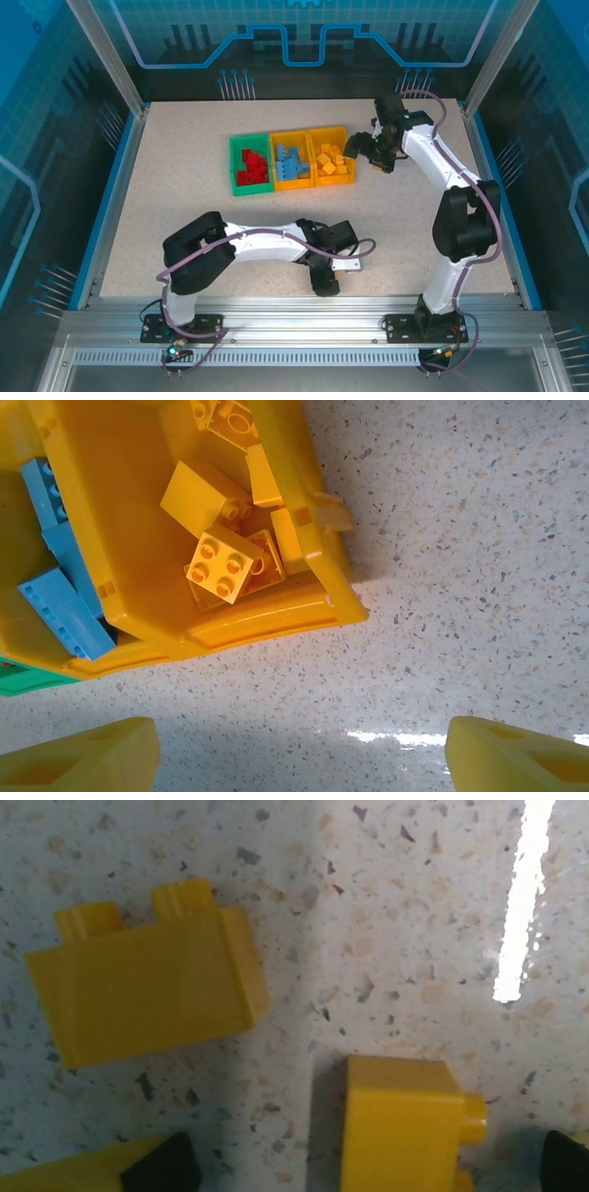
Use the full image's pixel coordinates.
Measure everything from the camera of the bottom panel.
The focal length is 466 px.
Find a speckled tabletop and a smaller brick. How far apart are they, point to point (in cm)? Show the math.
Speckled tabletop: pixel (457, 847), depth ≈ 8.1 cm
Smaller brick: pixel (397, 1171), depth ≈ 7.8 cm
Difference across the image ≈ 5.6 cm
Depth difference = 8.1 − 7.8 = 0.3 cm
Straight-line distance = √(difference across the image² + depth difference²) = √(5.6² + 0.3²) = 5.6 cm
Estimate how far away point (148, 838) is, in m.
0.080
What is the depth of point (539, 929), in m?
0.084
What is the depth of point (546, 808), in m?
0.080
